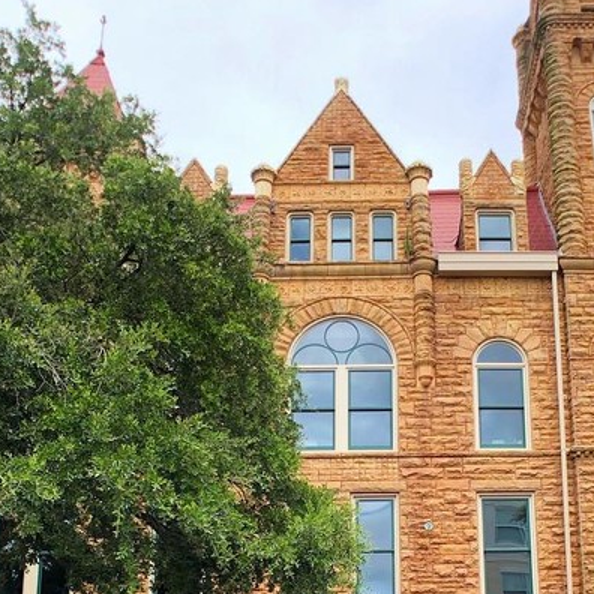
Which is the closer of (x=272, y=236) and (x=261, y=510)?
(x=261, y=510)

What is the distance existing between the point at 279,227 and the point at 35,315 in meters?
11.9

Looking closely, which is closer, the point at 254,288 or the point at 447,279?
the point at 254,288

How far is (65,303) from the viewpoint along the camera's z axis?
15.4 metres

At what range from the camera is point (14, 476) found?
13.1 m

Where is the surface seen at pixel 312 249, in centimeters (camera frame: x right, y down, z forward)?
(36, -105, 2601)

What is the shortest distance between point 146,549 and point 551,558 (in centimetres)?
1073

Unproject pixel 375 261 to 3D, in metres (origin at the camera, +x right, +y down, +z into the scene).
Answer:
(1.76, -0.78, 25.74)

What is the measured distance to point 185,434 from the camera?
14.6m

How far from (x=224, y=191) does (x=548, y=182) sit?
12.8m

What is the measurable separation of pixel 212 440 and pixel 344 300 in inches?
411

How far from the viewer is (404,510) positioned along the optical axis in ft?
78.0

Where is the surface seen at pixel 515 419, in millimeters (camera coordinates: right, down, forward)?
(4720, 2641, 24634)

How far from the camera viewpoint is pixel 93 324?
1563cm

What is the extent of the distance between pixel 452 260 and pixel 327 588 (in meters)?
10.1

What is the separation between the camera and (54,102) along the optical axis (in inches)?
719

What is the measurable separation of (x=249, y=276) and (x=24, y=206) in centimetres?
340

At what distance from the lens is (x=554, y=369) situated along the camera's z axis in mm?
24678

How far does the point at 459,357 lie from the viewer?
2498 cm

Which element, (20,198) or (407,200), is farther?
(407,200)

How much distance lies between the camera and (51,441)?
1385cm
